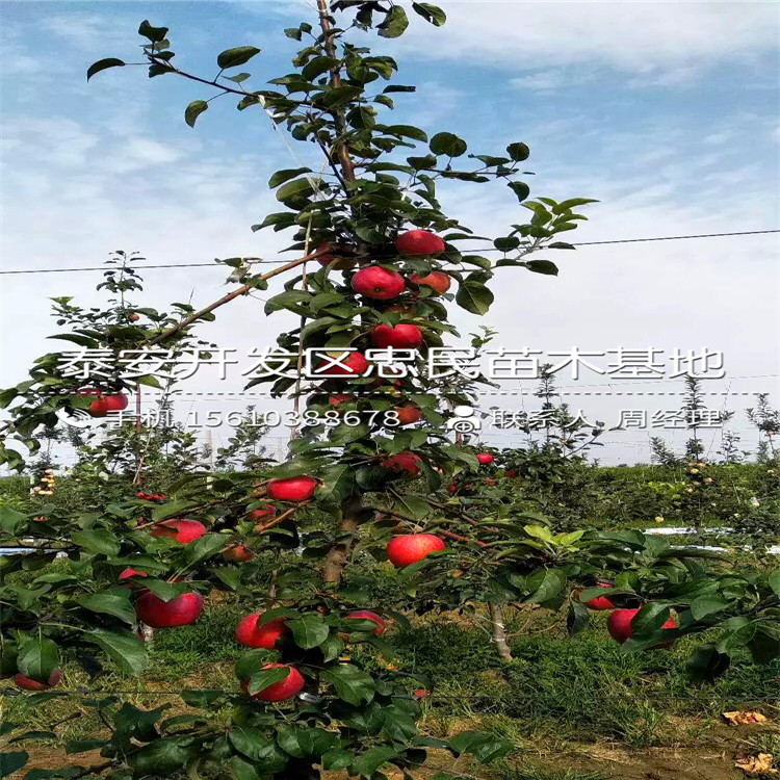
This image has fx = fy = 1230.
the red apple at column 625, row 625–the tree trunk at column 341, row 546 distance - 0.44 m.
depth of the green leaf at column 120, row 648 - 1.37 m.
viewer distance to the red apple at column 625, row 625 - 1.59 m.
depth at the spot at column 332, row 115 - 1.89 m.
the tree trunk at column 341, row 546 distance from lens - 1.80 m.
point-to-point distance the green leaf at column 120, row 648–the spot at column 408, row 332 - 0.66 m.
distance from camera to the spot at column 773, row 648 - 1.32 m.
